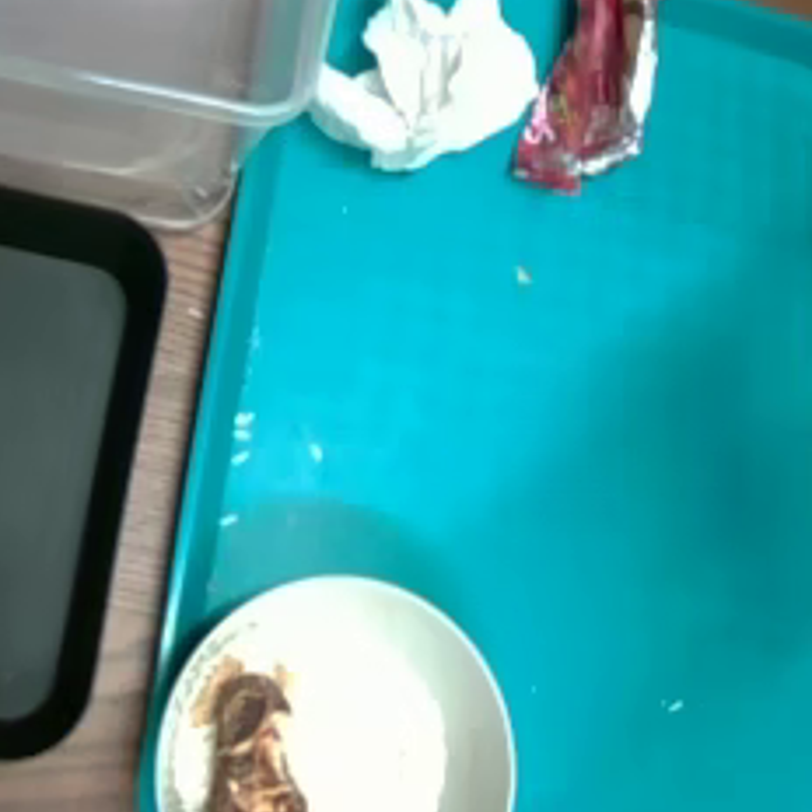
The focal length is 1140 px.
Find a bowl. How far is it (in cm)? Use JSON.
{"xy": [330, 614], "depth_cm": 41.1}
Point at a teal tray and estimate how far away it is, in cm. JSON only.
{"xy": [509, 428], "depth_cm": 46.0}
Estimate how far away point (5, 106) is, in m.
0.379
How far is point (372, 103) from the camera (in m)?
0.456
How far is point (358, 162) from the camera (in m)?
0.476
